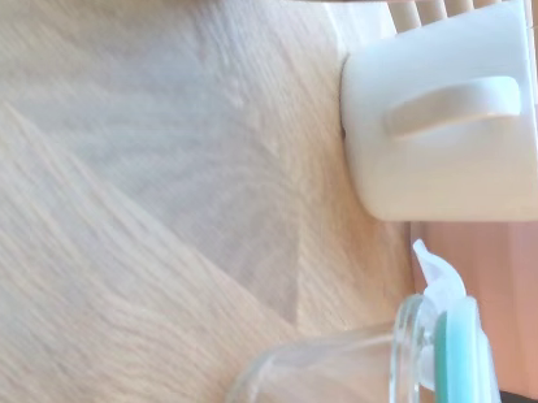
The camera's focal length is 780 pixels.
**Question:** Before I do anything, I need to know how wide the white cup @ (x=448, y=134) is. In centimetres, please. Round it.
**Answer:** 8cm

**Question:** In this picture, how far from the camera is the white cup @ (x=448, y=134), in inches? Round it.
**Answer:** 13in

